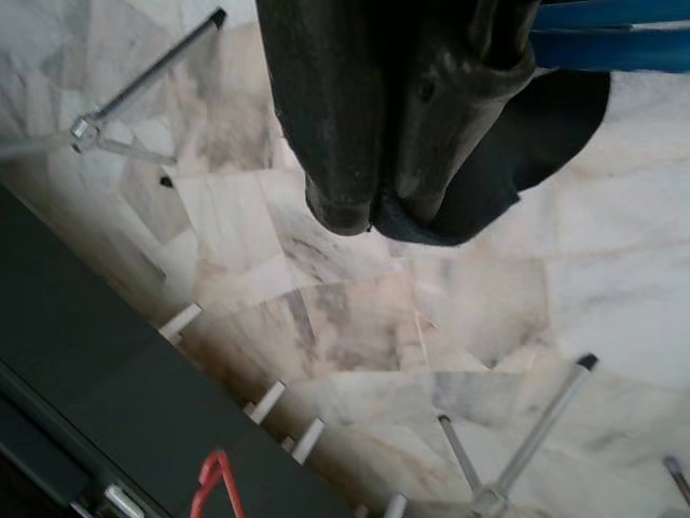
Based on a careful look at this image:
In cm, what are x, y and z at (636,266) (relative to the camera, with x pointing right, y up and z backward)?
(51.4, -0.8, -76.1)

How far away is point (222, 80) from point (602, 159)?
30.07 inches

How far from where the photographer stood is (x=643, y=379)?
2.809 feet

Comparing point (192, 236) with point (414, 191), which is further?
point (192, 236)

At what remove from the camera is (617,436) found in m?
0.942

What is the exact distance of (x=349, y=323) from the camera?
3.747 ft

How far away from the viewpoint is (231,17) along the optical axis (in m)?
0.860

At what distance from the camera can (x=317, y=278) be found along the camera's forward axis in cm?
111.4

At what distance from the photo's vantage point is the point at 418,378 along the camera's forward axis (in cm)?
112.8

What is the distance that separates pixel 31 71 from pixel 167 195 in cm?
52.2

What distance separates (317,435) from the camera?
54.37 inches

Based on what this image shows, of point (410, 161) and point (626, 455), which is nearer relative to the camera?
point (410, 161)

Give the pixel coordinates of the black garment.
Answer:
(507, 162)

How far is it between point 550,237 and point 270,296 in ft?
2.458

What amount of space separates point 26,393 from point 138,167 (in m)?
0.632

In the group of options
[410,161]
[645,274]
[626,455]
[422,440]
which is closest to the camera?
[410,161]

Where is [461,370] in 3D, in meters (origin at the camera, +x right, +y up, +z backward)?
(0.281, -0.264, -1.049)

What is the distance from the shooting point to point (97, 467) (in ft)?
3.348
